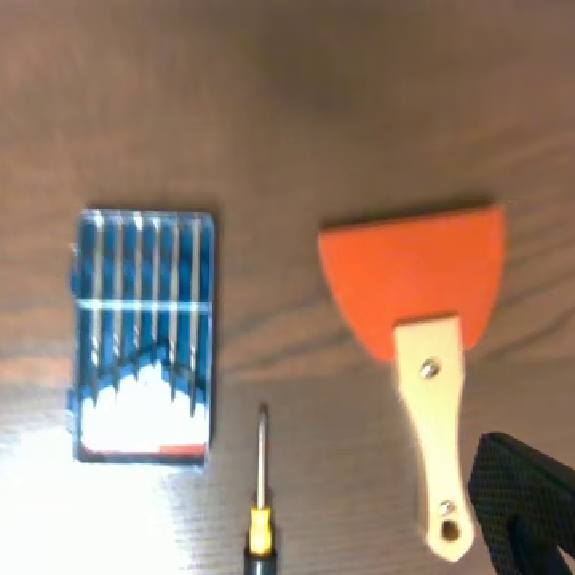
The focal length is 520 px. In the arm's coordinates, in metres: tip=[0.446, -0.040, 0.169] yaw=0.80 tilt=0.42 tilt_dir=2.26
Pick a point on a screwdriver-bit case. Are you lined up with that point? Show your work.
Screwdriver-bit case: pixel (146, 249)
Where the gripper would land: (205, 346)
Offset right in the picture ≈ -0.032 m
Offset up in the picture ≈ 0.051 m
Picture right, in the arm's axes = (cos(yaw), sin(yaw)) = (cos(0.80), sin(0.80)) = (0.697, 0.717)
Picture up, in the arm's axes = (-sin(yaw), cos(yaw)) = (-0.717, 0.697)
Move = offset right * picture right + offset up * picture up = -0.032 * (0.697, 0.717) + 0.051 * (-0.717, 0.697) = (-0.059, 0.013) m
Goal = tip + move = (0.446, -0.040) + (-0.059, 0.013) = (0.387, -0.027) m
Distance to move = sqrt((-0.059)^2 + 0.013^2) = 0.060 m
Lined up (within 0.02 m)? 0.060 >= 0.02, so no
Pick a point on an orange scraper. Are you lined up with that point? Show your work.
Orange scraper: pixel (411, 269)
Where the gripper would land: (205, 346)
Offset right in the picture ≈ 0.106 m
Offset up in the picture ≈ 0.042 m
Picture right, in the arm's axes = (cos(yaw), sin(yaw)) = (cos(0.80), sin(0.80)) = (0.697, 0.717)
Picture up, in the arm's axes = (-sin(yaw), cos(yaw)) = (-0.717, 0.697)
Move = offset right * picture right + offset up * picture up = 0.106 * (0.697, 0.717) + 0.042 * (-0.717, 0.697) = (0.044, 0.105) m
Goal = tip + move = (0.446, -0.040) + (0.044, 0.105) = (0.490, 0.065) m
Distance to move = sqrt(0.044^2 + 0.105^2) = 0.114 m
Lined up (within 0.02 m)? 0.114 >= 0.02, so no
